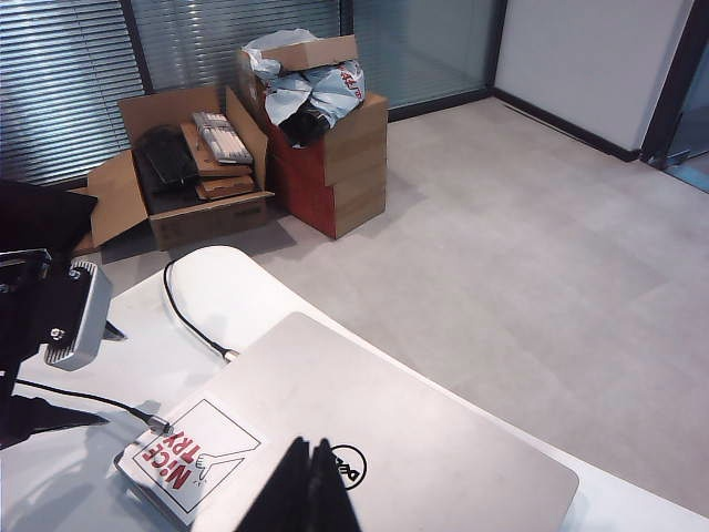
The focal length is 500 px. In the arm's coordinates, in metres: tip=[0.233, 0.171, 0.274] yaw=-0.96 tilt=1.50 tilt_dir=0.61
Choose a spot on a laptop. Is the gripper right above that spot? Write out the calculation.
Laptop: at (424, 464)
Going straight down, the gripper lands: below the picture
Offset right in the picture: about 0.069 m
Offset up in the picture: about 0.191 m
Picture right, in the arm's axes = (cos(yaw), sin(yaw)) = (cos(-0.96), sin(-0.96)) = (0.574, -0.819)
Picture up, in the arm's axes = (-sin(yaw), cos(yaw)) = (0.819, 0.574)
Move = offset right * picture right + offset up * picture up = 0.069 * (0.574, -0.819) + 0.191 * (0.819, 0.574) = (0.196, 0.053) m
Target = tip + move = (0.233, 0.171) + (0.196, 0.053) = (0.429, 0.224) m
Distance to move = sqrt(0.196^2 + 0.053^2) = 0.203 m
Lined up (within 0.02 m)? 0.203 >= 0.02, so no
